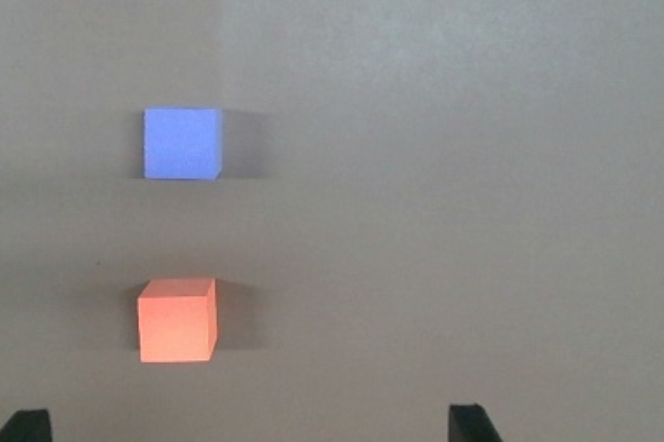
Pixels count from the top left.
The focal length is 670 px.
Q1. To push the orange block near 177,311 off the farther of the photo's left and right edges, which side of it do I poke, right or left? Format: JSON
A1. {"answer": "left"}

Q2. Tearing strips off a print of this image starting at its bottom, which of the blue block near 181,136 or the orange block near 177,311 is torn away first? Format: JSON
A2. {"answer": "the orange block"}

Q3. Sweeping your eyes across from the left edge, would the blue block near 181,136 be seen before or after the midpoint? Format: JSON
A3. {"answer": "before"}

